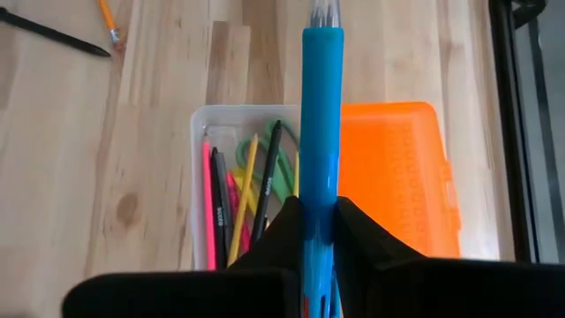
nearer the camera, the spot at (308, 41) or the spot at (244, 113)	the spot at (308, 41)
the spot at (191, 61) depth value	32.0 centimeters
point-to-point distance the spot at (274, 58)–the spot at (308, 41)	26.9 centimeters
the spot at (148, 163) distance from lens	29.2 centimeters
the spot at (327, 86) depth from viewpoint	9.0 centimeters
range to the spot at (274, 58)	34.4 centimeters
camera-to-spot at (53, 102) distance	28.1 centimeters
